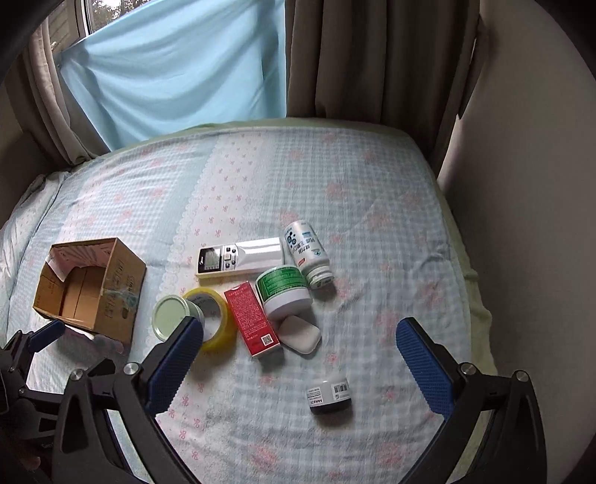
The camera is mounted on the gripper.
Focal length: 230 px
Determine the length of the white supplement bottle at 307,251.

10.7 centimeters

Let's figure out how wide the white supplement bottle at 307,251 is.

4.6 centimeters

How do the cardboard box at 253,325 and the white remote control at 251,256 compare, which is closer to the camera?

the cardboard box

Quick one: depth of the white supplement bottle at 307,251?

33.1 centimeters

